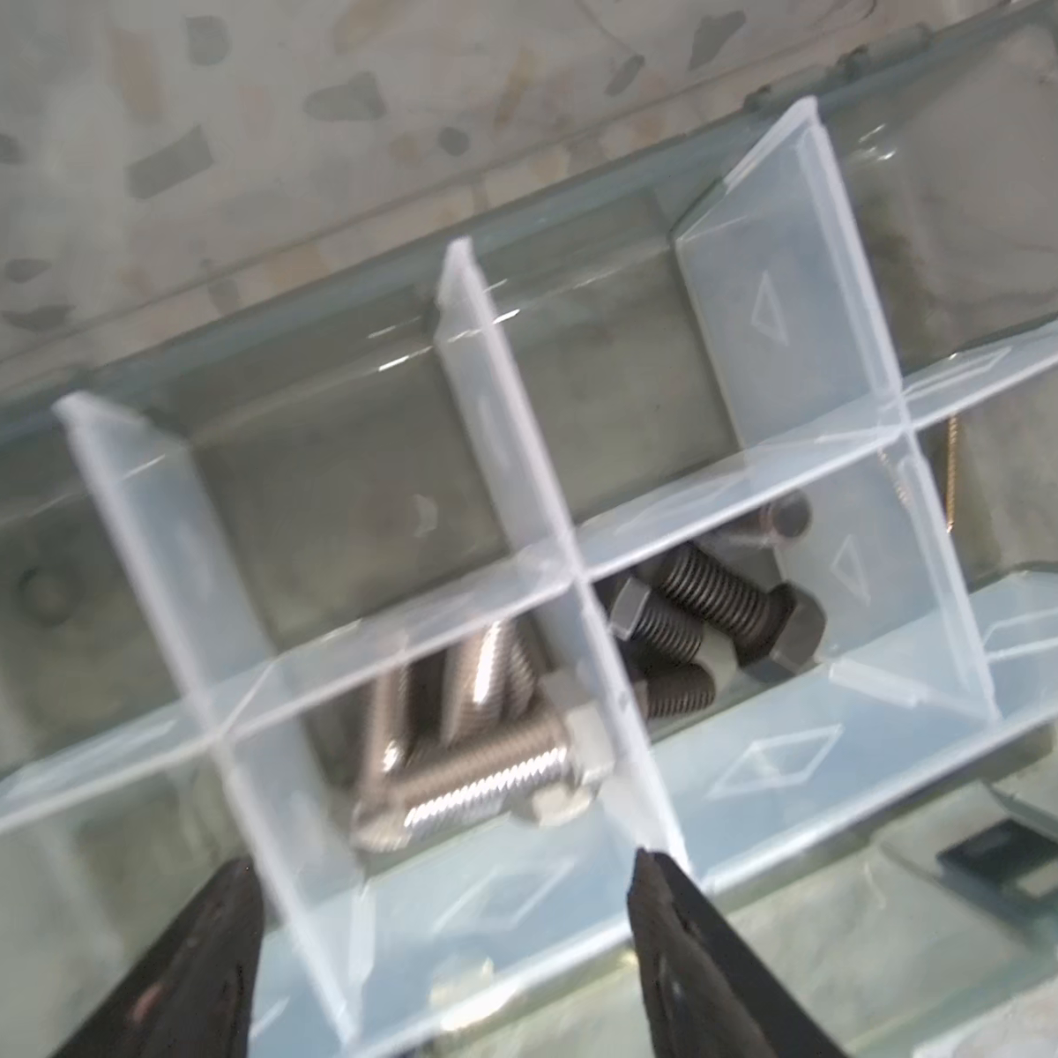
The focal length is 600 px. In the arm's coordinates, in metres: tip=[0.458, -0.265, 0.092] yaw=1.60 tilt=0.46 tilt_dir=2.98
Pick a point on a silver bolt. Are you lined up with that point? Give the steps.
Silver bolt: pixel (452, 787)
Spot straight below the gripper: (429, 803)
Offset right in the picture ~ 0.005 m
Offset up in the picture ~ 0.003 m
Picture right, in the arm's axes = (cos(yaw), sin(yaw)) = (cos(1.60), sin(1.60)) = (-0.029, 1.000)
Picture up, in the arm's axes = (-sin(yaw), cos(yaw)) = (-1.000, -0.029)
Move = offset right * picture right + offset up * picture up = 0.005 * (-0.029, 1.000) + 0.003 * (-1.000, -0.029) = (-0.003, 0.005) m
Target = tip + move = (0.458, -0.265) + (-0.003, 0.005) = (0.455, -0.260) m
Distance to move = sqrt((-0.003)**2 + 0.005**2) = 0.006 m
Lined up (within 0.02 m)? 0.006 < 0.02, so yes
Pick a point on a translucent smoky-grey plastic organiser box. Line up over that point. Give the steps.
Translucent smoky-grey plastic organiser box: pixel (399, 949)
Spot straight below the gripper: (429, 803)
Offset right in the picture ~ -0.007 m
Offset up in the picture ~ -0.034 m
Picture right, in the arm's axes = (cos(yaw), sin(yaw)) = (cos(1.60), sin(1.60)) = (-0.029, 1.000)
Picture up, in the arm's axes = (-sin(yaw), cos(yaw)) = (-1.000, -0.029)
Move = offset right * picture right + offset up * picture up = -0.007 * (-0.029, 1.000) + (-0.034) * (-1.000, -0.029) = (0.034, -0.006) m
Target = tip + move = (0.458, -0.265) + (0.034, -0.006) = (0.492, -0.271) m
Distance to move = sqrt(0.034**2 + (-0.006)**2) = 0.035 m
Lined up to begin with (within 0.02 m)? 0.035 >= 0.02, so no
